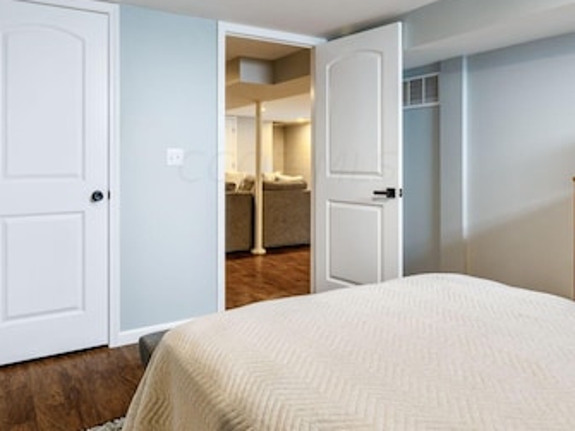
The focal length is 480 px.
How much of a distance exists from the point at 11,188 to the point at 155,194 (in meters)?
0.83

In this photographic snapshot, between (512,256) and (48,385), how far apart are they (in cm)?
286

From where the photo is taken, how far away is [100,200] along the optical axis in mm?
2937

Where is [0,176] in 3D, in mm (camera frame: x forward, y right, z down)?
(2664, -1594, -230)

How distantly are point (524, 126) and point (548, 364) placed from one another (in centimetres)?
237

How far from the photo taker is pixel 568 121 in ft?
9.33

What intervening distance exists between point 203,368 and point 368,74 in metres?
2.52

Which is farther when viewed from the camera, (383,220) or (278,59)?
(278,59)

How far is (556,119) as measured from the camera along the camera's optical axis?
291 centimetres

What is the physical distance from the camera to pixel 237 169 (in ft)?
36.3

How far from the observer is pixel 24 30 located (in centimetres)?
263

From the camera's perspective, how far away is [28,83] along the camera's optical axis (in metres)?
2.67

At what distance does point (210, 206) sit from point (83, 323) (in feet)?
3.49

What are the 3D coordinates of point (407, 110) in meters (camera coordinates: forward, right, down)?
(3.93, 1.00, -0.88)

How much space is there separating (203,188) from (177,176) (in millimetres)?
203

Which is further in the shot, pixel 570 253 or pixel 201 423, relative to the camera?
pixel 570 253

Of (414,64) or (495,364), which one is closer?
(495,364)

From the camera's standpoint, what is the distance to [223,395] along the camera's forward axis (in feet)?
3.51

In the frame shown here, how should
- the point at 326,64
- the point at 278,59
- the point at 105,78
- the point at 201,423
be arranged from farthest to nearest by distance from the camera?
1. the point at 278,59
2. the point at 326,64
3. the point at 105,78
4. the point at 201,423

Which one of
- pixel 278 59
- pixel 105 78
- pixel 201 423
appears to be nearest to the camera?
pixel 201 423

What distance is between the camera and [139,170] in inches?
121

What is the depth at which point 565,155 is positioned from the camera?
2.88 m

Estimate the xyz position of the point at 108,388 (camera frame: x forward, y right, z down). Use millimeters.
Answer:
(2519, -896, 854)
